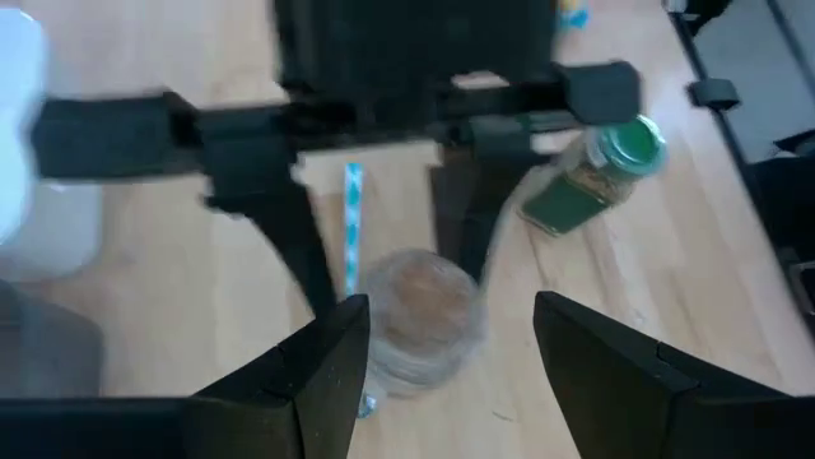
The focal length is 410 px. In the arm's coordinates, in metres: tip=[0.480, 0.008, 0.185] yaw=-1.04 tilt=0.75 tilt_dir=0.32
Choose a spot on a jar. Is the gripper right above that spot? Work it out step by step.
Jar: at (414, 320)
Spot straight below the gripper: (443, 309)
Gap right in the picture ≈ -0.008 m
Gap up in the picture ≈ -0.004 m
Picture right, in the arm's axes = (cos(yaw), sin(yaw)) = (cos(-1.04), sin(-1.04)) = (0.506, -0.862)
Picture up, in the arm's axes = (-sin(yaw), cos(yaw)) = (0.862, 0.506)
Move = gap right × picture right + gap up × picture up = -0.008 × (0.506, -0.862) + (-0.004) × (0.862, 0.506) = (-0.007, 0.005) m
Goal = tip + move = (0.480, 0.008) + (-0.007, 0.005) = (0.473, 0.013) m
Length of the move = √((-0.007)² + 0.005²) = 0.009 m
Lined up (within 0.02 m)? 0.009 < 0.02, so yes
